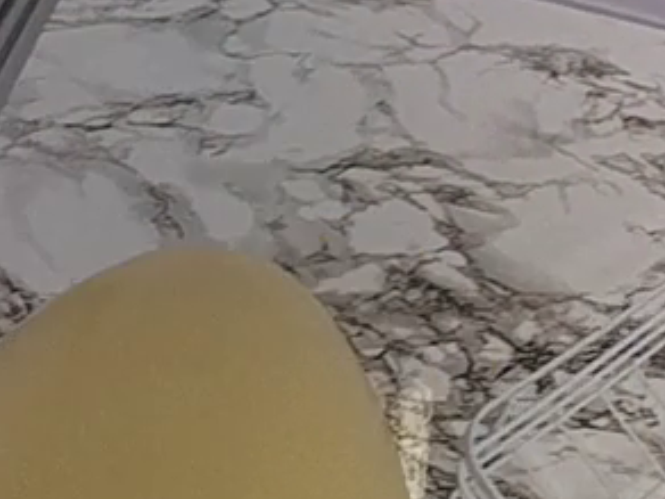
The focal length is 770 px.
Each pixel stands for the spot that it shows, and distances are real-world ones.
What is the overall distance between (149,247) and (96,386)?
1.182 feet

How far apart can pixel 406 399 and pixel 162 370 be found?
12.90 inches

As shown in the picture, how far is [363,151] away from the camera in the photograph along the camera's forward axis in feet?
1.588

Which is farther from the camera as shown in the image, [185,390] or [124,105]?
[124,105]

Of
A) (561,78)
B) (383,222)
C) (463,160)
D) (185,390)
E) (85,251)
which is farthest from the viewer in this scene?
(561,78)

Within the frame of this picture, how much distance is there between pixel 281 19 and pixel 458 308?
250 mm

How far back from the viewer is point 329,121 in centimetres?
49.3

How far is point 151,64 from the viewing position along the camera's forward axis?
0.502 meters

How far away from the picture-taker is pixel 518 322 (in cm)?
43.3

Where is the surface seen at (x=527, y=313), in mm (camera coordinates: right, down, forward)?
(113, 38, 437)

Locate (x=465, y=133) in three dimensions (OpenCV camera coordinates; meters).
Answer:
(0.088, -0.077, 0.500)

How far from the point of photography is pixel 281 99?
498mm

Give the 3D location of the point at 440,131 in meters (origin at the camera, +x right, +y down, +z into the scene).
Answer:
(0.071, -0.078, 0.499)

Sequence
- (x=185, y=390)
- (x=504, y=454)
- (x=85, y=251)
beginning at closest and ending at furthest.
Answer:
1. (x=185, y=390)
2. (x=504, y=454)
3. (x=85, y=251)

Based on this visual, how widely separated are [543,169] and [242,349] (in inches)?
16.84

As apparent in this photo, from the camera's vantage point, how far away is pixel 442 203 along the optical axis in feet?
1.538

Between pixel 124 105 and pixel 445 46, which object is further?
pixel 445 46

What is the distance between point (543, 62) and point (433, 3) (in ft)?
0.313

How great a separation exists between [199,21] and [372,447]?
48.1 centimetres

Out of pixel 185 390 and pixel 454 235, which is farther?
pixel 454 235

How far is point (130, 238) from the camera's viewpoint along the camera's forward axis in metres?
0.435

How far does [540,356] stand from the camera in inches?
16.64

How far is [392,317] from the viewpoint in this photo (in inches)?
16.80
